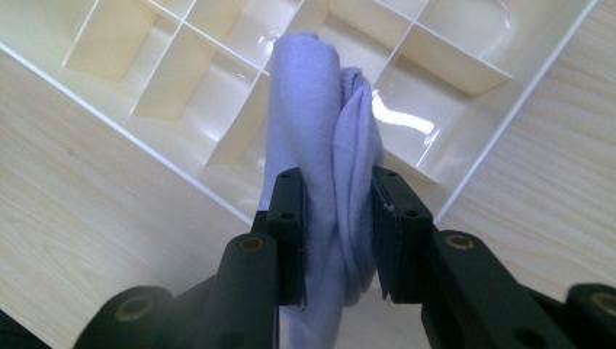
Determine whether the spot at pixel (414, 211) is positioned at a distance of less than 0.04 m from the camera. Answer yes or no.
no
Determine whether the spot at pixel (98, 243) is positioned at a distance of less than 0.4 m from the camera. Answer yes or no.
yes
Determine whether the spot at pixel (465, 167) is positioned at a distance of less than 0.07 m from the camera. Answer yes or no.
no
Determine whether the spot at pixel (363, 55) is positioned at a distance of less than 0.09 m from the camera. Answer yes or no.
no
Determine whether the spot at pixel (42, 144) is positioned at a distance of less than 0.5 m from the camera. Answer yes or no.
yes
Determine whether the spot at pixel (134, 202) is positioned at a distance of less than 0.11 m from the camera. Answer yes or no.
no
